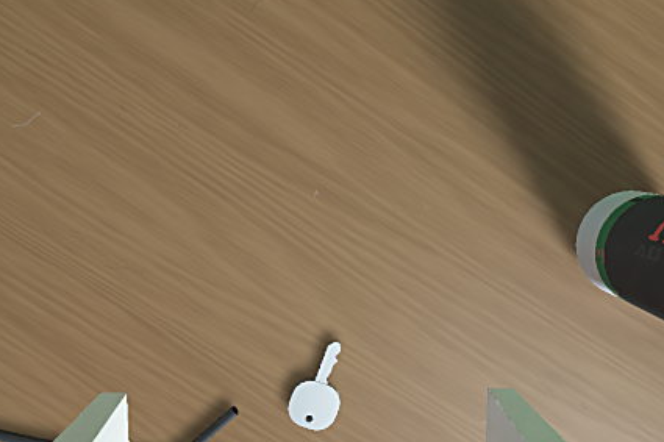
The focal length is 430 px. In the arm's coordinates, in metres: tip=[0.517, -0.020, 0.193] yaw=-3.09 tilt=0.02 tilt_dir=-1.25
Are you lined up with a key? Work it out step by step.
Key: at (316, 394)
Where the gripper would land: (309, 284)
Offset right in the picture ≈ 0.003 m
Offset up in the picture ≈ -0.056 m
Picture right, in the arm's axes = (cos(yaw), sin(yaw)) = (cos(-3.09), sin(-3.09)) = (-0.999, -0.052)
Picture up, in the arm's axes = (-sin(yaw), cos(yaw)) = (0.052, -0.999)
Move = offset right * picture right + offset up * picture up = 0.003 * (-0.999, -0.052) + (-0.056) * (0.052, -0.999) = (-0.006, 0.056) m
New position = tip + move = (0.517, -0.020) + (-0.006, 0.056) = (0.511, 0.036) m
Length of the move = sqrt((-0.006)^2 + 0.056^2) = 0.056 m
Lined up (within 0.02 m)? 0.056 >= 0.02, so no
